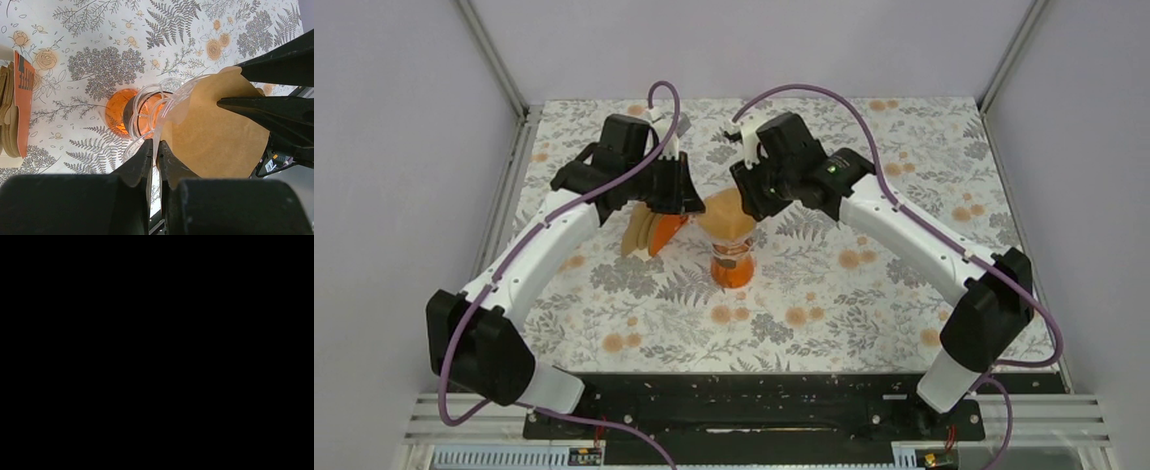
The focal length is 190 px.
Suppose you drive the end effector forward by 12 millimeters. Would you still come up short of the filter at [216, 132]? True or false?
True
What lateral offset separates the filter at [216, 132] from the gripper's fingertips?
55 millimeters to the right
